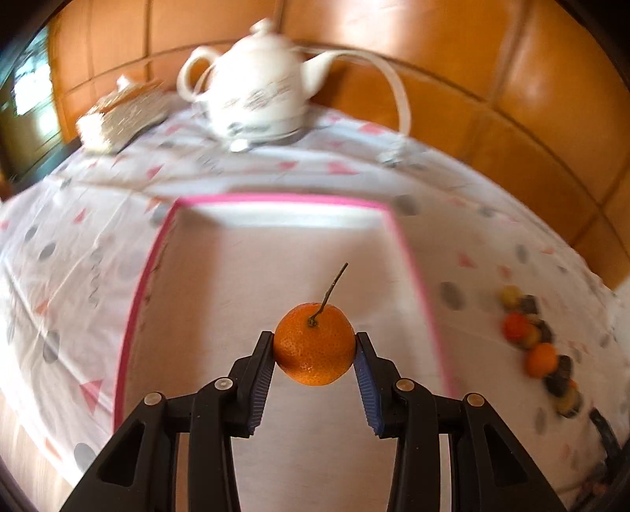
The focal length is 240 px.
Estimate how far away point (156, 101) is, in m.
0.307
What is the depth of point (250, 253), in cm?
18.5
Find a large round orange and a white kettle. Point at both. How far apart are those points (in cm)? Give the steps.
Large round orange: pixel (315, 354), depth ≈ 9.4 cm
White kettle: pixel (254, 102), depth ≈ 24.0 cm
Difference across the image ≈ 25.8 cm
Depth difference = 24.0 - 9.4 = 14.6 cm
Straight-line distance = sqrt(difference across the image^2 + depth difference^2) = sqrt(25.8^2 + 14.6^2) = 29.6 cm
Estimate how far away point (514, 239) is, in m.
0.270
